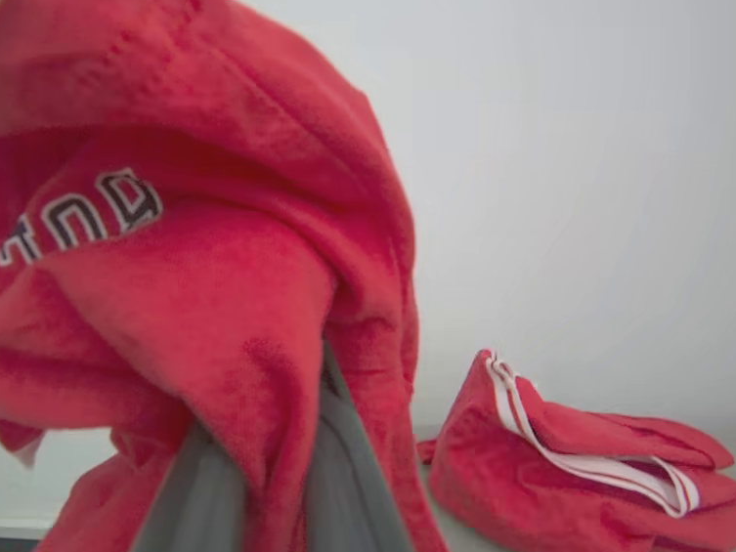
Q1. need distance the spot at x=635, y=134 to the spot at x=728, y=270
(A) 10.2cm
(B) 21.5cm
A1. (B) 21.5cm

Q2. Can you tell me whether the spot at x=461, y=543 or the spot at x=635, y=134 is closer to the camera?
(A) the spot at x=635, y=134
(B) the spot at x=461, y=543
A2. (B) the spot at x=461, y=543

Q3. In three-dimensional space, how far apart are the spot at x=397, y=124 and the spot at x=506, y=209?
(A) 15.7cm
(B) 10.0cm
A3. (A) 15.7cm

Q4. Is the spot at x=506, y=209 nearer than 30cm to the camera or not?
(A) Yes
(B) No
A4. (B) No

Q5. Quick one: depth of the spot at x=397, y=124?
(A) 367.7cm
(B) 99.6cm
(C) 191.3cm
(D) 51.8cm
A5. (D) 51.8cm

Q6. Work out how far the spot at x=576, y=486 is from the camera's viewpoint.
(A) 15.3cm
(B) 65.2cm
(C) 134.8cm
(D) 31.5cm
A6. (D) 31.5cm

Q7. what depth is the spot at x=728, y=270 at
(A) 62.8cm
(B) 91.6cm
(C) 43.1cm
A7. (A) 62.8cm

